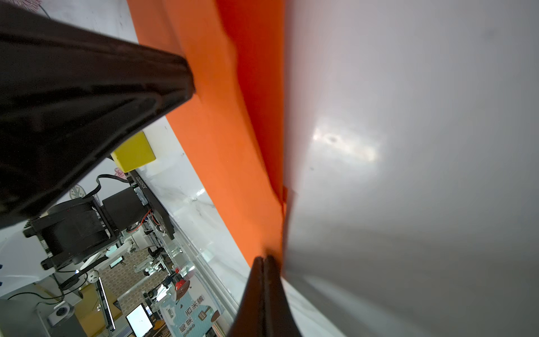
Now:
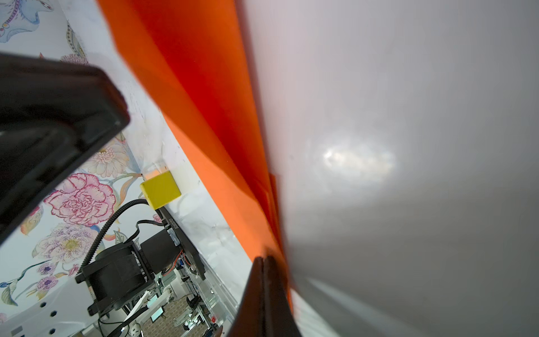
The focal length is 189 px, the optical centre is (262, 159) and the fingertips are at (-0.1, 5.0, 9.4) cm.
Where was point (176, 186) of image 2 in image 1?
[151, 150]
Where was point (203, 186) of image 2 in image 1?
[189, 162]
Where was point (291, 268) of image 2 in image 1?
[285, 261]
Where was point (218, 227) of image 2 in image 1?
[199, 201]
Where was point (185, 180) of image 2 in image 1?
[162, 144]
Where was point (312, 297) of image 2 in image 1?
[303, 288]
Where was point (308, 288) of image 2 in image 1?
[301, 282]
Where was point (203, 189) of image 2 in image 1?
[187, 164]
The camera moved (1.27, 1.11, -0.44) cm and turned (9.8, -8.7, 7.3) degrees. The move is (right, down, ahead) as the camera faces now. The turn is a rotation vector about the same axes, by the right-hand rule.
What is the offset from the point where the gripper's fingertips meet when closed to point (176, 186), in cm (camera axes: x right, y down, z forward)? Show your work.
Match in image 1: (151, 150)
Lens distortion: small, but non-square pixels can throw off triangulation
Estimated depth ≈ 20.7 cm
Right of the camera ≈ -9.4 cm
Down from the camera ≈ 2.8 cm
From the fingertips = (right, down, depth) − fingertips = (-9.4, 2.8, 20.7) − (-0.1, 5.0, 9.4) = (-9.3, -2.2, 11.3) cm
Is that point where the fingertips would close? no
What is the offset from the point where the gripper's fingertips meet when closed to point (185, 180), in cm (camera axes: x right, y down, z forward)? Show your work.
Match in image 1: (162, 144)
Lens distortion: small
Corrected for the turn = (162, 144) rotated by (-9.8, 8.7, -7.3) degrees = (197, 187)
Parallax in x = 197 − 185 = 12 px
Pixels from centre = 197 − 262 = -65 px
Depth = (focal length × move right − pixels from centre × move ahead) / parallax = (189 × 1.27 − (-65) × (-0.44)) / 12 = (240.03 − 28.6) / 12 = 211.43 / 12 = 17.6 cm
Right of the camera ≈ -7.2 cm
Down from the camera ≈ 1.8 cm
From the fingertips = (right, down, depth) − fingertips = (-7.2, 1.8, 17.6) − (-0.1, 5.0, 9.4) = (-7.1, -3.2, 8.2) cm
Is that point where the fingertips would close? no
